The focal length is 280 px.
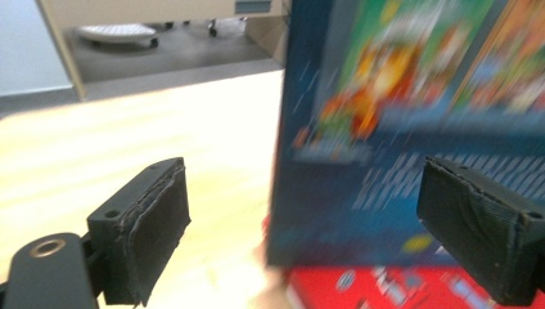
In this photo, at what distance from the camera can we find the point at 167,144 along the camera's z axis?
1.054 feet

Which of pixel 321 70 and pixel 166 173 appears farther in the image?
pixel 321 70

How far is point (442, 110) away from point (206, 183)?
0.221 meters

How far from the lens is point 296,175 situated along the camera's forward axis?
149 mm

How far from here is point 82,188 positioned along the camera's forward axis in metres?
0.264

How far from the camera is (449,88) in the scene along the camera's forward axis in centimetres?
12.8

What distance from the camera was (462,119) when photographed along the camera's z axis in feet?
0.451

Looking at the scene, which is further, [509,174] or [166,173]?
[509,174]

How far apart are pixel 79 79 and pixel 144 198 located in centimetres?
151.8

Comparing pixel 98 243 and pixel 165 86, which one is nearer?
pixel 98 243

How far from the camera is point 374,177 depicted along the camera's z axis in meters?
0.154

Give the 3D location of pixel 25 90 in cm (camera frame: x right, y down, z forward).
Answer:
(-105.3, -27.1, 117.6)

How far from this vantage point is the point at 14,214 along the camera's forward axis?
237mm

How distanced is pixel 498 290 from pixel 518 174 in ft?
0.417

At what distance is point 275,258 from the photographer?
189mm

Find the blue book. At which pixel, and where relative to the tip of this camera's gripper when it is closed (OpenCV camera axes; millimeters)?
[397, 97], offset (48, -34, 15)

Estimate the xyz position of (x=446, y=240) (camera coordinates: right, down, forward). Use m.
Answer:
(0.053, 0.026, 0.084)

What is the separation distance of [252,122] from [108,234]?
0.318m
